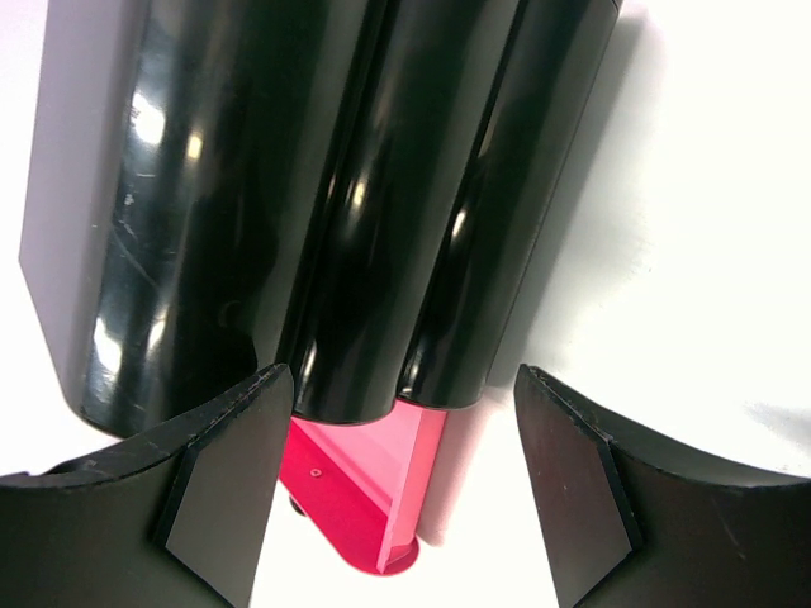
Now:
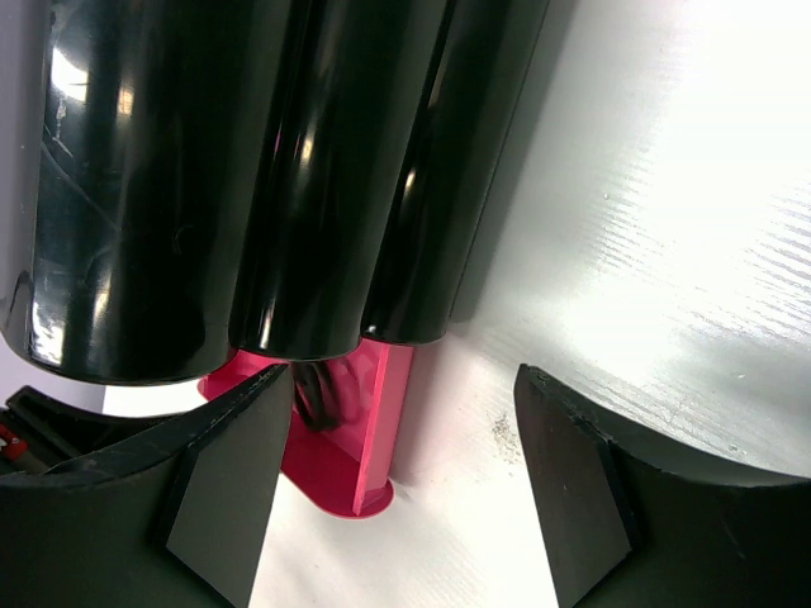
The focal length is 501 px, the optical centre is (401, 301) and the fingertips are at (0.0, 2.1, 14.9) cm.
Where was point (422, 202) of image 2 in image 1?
[467, 254]
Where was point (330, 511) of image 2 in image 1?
[357, 567]
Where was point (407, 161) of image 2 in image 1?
[459, 199]
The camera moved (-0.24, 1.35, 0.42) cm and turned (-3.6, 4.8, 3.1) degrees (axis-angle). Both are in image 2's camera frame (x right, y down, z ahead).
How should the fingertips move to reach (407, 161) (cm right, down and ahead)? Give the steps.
In image 1: (459, 199)
Lens distortion: small
With the camera's turn undone = (459, 199) rotated by (3.6, -4.8, -3.1) degrees = (411, 165)
Disparity in x = 411 - 407 = 4 px, too small to triangulate
Depth ≈ 19.3 cm
Right of the camera = (x - centre x) * depth / focal length = (407 - 401) * 19.3 / 501 = 0.2 cm
Down from the camera = (y - centre y) * depth / focal length = (161 - 301) * 19.3 / 501 = -5.4 cm
Offset = (right, down, depth) - fingertips = (0.2, -5.4, 19.3) - (0.0, 2.1, 14.9) = (0.2, -7.5, 4.4) cm
Would the fingertips close on that exact spot? no
